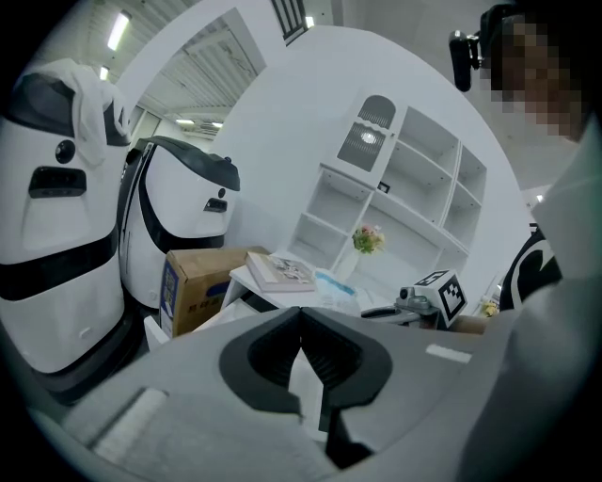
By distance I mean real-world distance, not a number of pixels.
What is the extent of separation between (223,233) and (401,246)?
46.61 inches

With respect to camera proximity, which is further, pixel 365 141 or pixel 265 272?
pixel 365 141

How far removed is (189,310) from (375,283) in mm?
1046

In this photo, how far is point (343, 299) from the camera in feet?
0.63

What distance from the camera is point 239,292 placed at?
0.48 m

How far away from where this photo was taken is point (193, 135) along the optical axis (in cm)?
396.1

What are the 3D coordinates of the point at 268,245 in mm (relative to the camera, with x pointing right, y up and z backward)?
(-241, -48, -1033)

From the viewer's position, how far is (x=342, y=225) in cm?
90.2

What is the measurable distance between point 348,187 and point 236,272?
69.9 cm

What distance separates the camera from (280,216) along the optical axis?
1.00 meters

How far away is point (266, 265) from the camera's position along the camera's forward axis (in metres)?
0.45

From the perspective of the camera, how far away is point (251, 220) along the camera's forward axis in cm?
105.1

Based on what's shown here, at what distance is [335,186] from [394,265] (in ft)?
2.17

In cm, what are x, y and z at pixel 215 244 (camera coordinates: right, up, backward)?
(-53.3, -3.5, -81.1)

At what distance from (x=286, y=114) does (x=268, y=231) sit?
3.235 ft

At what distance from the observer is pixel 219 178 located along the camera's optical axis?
613 mm

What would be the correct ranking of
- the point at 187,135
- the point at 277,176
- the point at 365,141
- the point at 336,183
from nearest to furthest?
the point at 365,141, the point at 336,183, the point at 277,176, the point at 187,135

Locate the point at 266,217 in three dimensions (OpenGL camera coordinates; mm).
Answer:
(-254, 154, -1027)

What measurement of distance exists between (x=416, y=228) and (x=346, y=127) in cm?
73.3

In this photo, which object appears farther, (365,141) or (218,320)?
(365,141)

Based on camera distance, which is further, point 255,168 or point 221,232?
point 255,168

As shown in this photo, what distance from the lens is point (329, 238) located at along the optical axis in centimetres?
93.3

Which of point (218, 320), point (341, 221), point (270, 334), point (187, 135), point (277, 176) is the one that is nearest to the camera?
point (270, 334)
